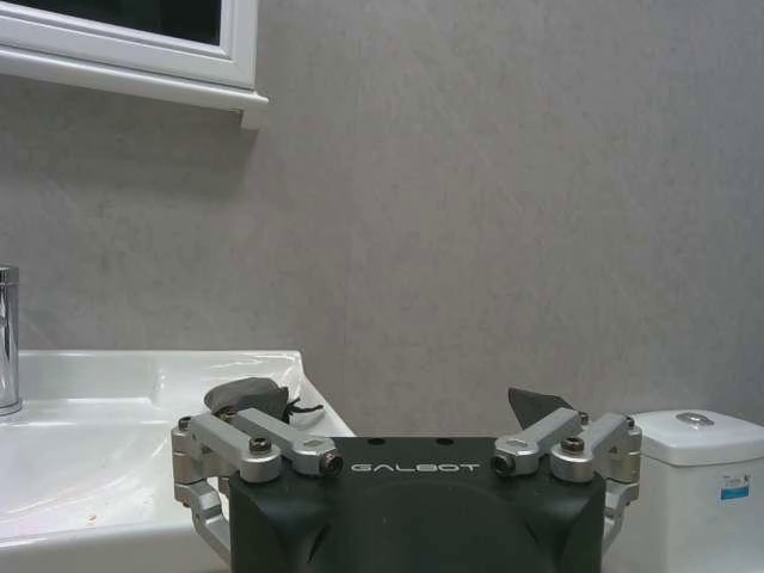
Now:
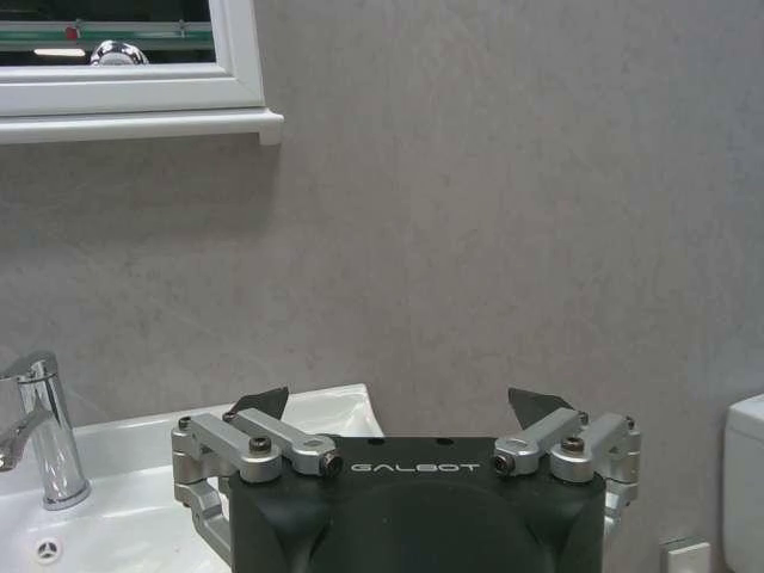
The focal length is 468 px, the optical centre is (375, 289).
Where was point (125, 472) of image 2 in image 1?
[59, 398]
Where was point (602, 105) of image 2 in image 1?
[525, 152]
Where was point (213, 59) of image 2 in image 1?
[216, 42]
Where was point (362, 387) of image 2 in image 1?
[296, 353]
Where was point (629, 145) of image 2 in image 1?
[544, 188]
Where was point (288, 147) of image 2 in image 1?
[264, 133]
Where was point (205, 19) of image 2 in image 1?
[216, 12]
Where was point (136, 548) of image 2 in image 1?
[63, 458]
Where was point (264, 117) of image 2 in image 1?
[252, 97]
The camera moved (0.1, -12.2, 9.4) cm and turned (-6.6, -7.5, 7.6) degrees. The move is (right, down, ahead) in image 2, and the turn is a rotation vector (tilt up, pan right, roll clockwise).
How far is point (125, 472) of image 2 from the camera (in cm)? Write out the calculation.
In image 1: (59, 398)
Lens distortion: small
Corrected for the turn = (59, 398) rotated by (6.6, 7.5, -7.6) degrees = (159, 370)
Shift in y = 370 - 472 = -102 px
Pixels from centre = 370 - 289 = 81 px
Depth = (focal length * move down - pixels from centre * move ahead) / shift = (468 * (-12.2) - 81 * 9.4) / (-102) = (-5709.6 - 761.4) / (-102) = -6471 / (-102) = 63.4 cm
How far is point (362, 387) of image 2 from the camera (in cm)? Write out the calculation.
In image 1: (296, 353)
Lens distortion: small
Corrected for the turn = (296, 353) rotated by (6.6, 7.5, -7.6) degrees = (364, 304)
Shift in y = 304 - 387 = -83 px
Pixels from centre = 304 - 289 = 15 px
Depth = (focal length * move down - pixels from centre * move ahead) / shift = (468 * (-12.2) - 15 * 9.4) / (-83) = (-5709.6 - 141) / (-83) = -5850.6 / (-83) = 70.5 cm
